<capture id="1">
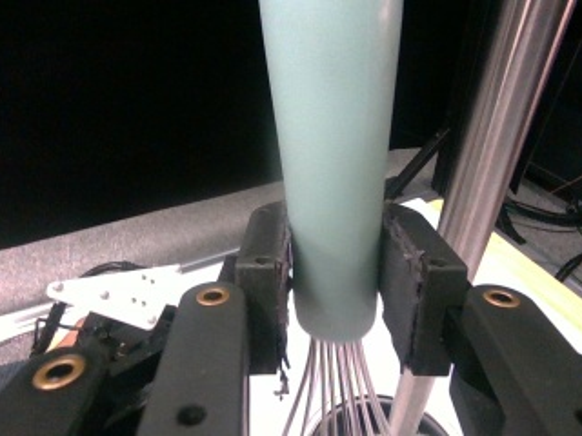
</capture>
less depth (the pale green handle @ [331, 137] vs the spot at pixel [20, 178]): pale green handle @ [331, 137]
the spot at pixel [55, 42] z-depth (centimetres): 94.5
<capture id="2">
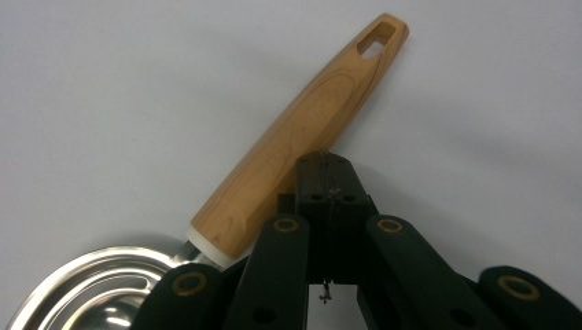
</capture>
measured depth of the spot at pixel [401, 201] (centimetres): 12.2
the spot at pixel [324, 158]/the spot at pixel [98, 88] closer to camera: spot at pixel [324, 158]
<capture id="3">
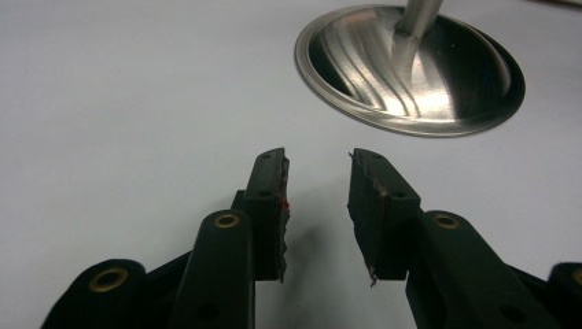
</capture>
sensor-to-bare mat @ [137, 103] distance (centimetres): 16.8
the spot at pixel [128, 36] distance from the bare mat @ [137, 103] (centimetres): 7.8
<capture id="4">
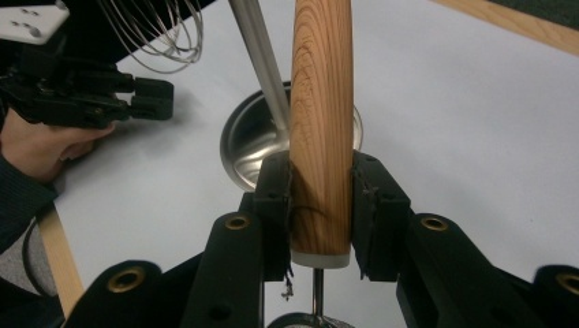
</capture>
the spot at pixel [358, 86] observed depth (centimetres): 32.5
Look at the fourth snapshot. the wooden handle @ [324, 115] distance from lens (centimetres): 9.5
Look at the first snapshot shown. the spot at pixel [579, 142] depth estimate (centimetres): 132.3
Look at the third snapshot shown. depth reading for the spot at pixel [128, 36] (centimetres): 21.1
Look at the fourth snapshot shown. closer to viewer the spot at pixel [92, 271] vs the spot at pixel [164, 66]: spot at pixel [92, 271]
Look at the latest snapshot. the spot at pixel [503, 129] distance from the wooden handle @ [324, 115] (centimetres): 25.3
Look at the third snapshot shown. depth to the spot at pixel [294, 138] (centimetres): 15.4
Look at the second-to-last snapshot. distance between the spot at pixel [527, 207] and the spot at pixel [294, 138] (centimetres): 11.1
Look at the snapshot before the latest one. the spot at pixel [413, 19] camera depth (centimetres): 16.9
